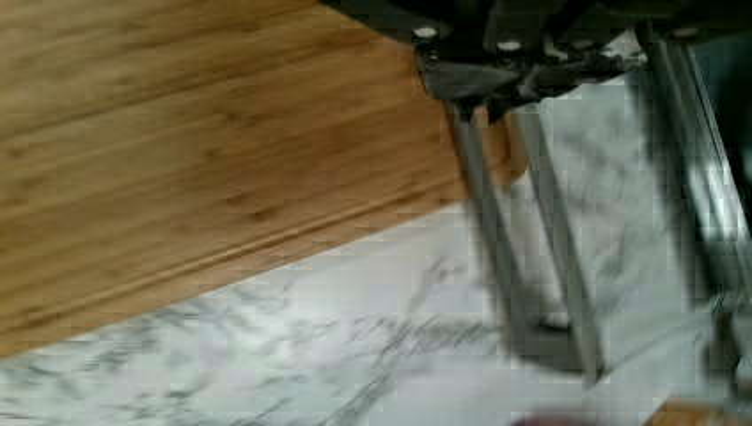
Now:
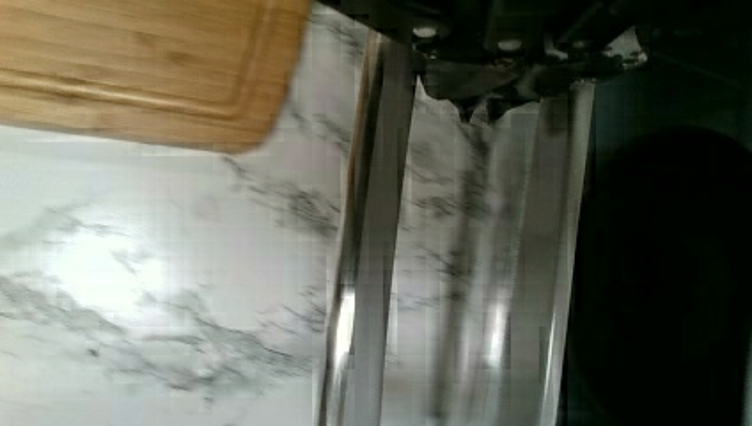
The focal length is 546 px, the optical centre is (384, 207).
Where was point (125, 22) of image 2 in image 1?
[418, 134]
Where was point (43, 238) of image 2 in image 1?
[430, 292]
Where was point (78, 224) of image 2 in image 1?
[445, 273]
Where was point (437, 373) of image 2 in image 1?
[693, 268]
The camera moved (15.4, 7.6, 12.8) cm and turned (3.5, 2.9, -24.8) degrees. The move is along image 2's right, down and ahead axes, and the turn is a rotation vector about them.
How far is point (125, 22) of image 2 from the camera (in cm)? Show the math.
In image 1: (418, 134)
Lens distortion: small
With the camera's turn undone = (418, 134) rotated by (-3.5, -2.9, 24.8) degrees = (411, 182)
Parallax in x = 411 - 125 = 286 px
Pixels from centre = 411 - 384 = 27 px
Depth = (focal length × move right - pixels from centre × move ahead) / parallax = (546 × 15.4 - 27 × 12.8) / 286 = (8408.4 - 345.6) / 286 = 8062.8 / 286 = 28.2 cm
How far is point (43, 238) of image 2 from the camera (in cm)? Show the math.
In image 1: (430, 292)
Lens distortion: small
With the camera's turn undone = (430, 292) rotated by (-3.5, -2.9, 24.8) degrees = (356, 331)
Parallax in x = 356 - 43 = 313 px
Pixels from centre = 356 - 384 = -28 px
Depth = (focal length × move right - pixels from centre × move ahead) / parallax = (546 × 15.4 - (-28) × 12.8) / 313 = (8408.4 - (-358.4)) / 313 = 8766.8 / 313 = 28.0 cm
